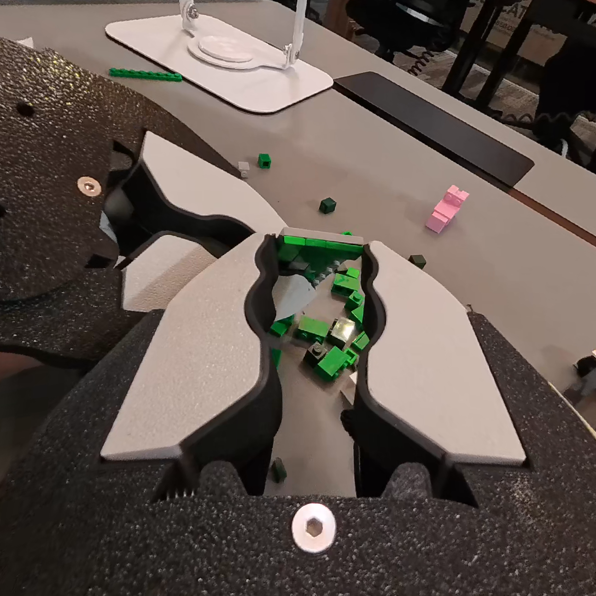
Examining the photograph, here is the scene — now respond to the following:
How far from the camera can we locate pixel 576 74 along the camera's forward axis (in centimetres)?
140.3

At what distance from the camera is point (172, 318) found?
0.09 metres

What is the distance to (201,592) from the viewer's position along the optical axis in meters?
0.05

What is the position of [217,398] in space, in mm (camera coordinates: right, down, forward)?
(-15, 18, 73)

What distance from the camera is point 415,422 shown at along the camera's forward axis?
6.8 cm

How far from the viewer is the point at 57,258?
0.309 feet

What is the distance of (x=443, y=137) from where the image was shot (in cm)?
41.4

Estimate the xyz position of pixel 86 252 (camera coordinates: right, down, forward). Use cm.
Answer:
(-5.4, -1.3, 9.9)

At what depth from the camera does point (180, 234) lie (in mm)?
124

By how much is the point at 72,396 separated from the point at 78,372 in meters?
0.12

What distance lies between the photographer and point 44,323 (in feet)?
0.31

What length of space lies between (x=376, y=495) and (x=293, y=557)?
0.14 m

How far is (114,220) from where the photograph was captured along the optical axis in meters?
0.14

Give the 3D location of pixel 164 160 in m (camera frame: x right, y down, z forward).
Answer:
(-0.045, -0.048, 0.126)

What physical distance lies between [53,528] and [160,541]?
0.02m
